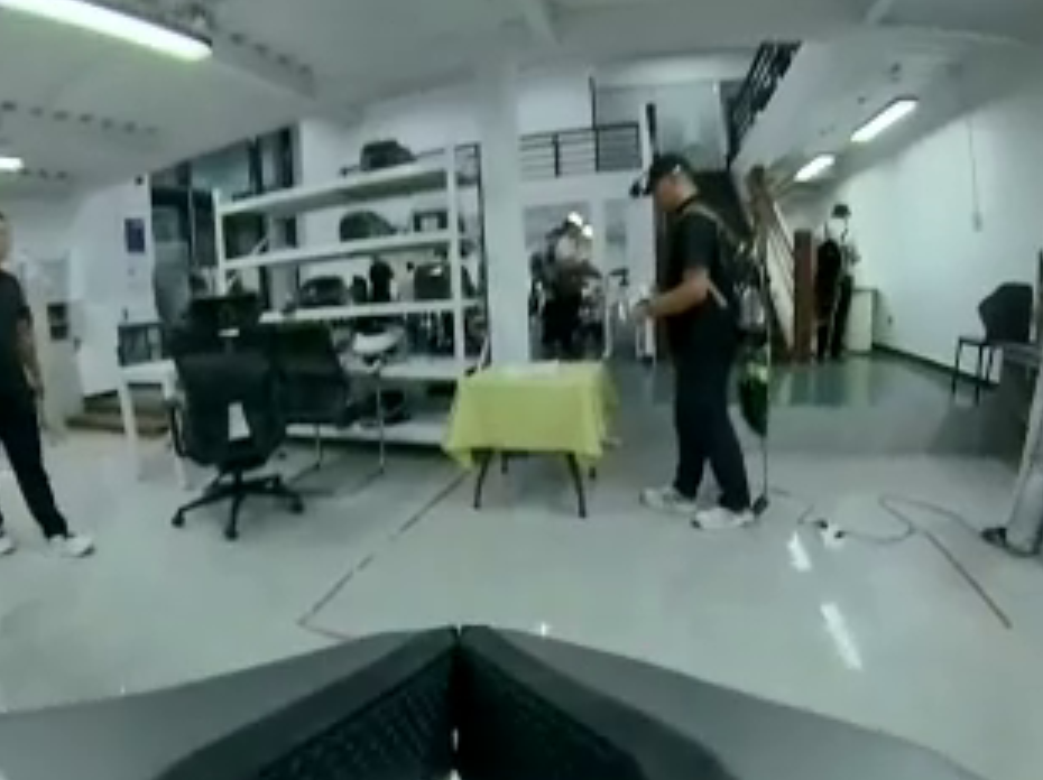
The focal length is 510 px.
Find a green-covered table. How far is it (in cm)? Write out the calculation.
Pixel: (529, 411)
Edges: (450, 425), (604, 440)
Size in pixels = √((604 - 450)² + (440 - 425)²) = 155 px
True size ≈ 75.5 cm
Depth = focal length · true size / size in pixels = 510 · 75.5 / 155 = 248.4 cm
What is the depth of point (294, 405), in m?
2.951
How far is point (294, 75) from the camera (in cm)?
365.1
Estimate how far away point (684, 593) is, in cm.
176.3
